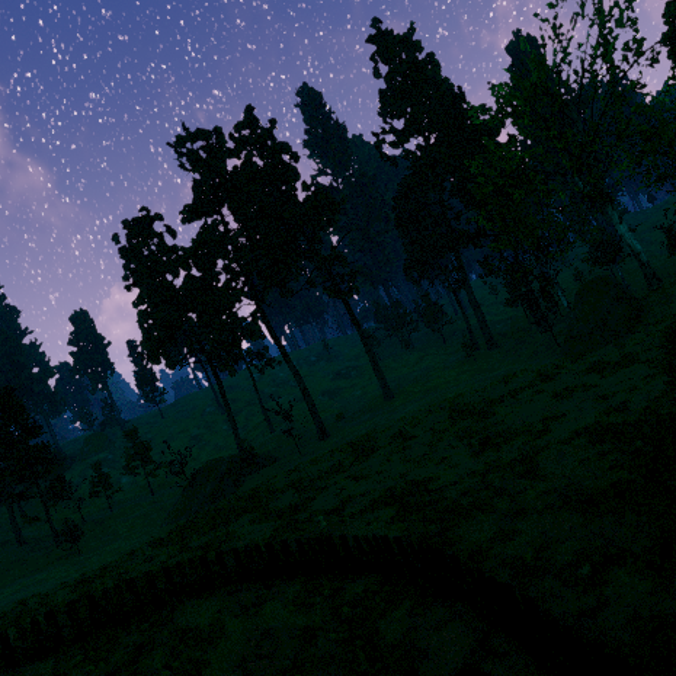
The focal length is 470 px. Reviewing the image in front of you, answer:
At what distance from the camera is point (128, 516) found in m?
49.3

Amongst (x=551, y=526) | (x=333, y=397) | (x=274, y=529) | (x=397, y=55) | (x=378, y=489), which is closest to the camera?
(x=551, y=526)

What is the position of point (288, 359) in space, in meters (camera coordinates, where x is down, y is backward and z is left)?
(2.41, -49.63, 5.14)

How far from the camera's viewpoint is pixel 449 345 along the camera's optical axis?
71.2m

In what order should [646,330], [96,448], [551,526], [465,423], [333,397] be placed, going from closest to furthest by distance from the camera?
[551,526]
[465,423]
[646,330]
[333,397]
[96,448]

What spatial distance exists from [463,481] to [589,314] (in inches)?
924

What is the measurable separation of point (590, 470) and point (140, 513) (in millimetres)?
46480

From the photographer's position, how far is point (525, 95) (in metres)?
34.7

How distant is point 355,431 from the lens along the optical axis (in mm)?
43992

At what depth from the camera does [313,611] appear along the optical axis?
12845 millimetres

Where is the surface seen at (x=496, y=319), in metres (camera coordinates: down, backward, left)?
(-2.90, -72.66, -25.26)

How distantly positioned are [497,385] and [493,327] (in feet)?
124

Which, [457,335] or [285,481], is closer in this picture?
[285,481]

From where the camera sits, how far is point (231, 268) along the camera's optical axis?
54.9 m

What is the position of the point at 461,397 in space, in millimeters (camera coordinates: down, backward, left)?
(4780, -36114, -9835)

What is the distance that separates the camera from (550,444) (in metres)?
18.0

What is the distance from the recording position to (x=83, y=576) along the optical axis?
31.0m

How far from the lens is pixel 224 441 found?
72.3 m

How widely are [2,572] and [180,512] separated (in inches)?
778

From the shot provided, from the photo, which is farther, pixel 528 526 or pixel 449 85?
pixel 449 85

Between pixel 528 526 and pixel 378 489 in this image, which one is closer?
pixel 528 526

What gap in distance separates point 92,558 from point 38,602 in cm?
1082

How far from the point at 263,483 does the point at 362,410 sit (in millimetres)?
20250
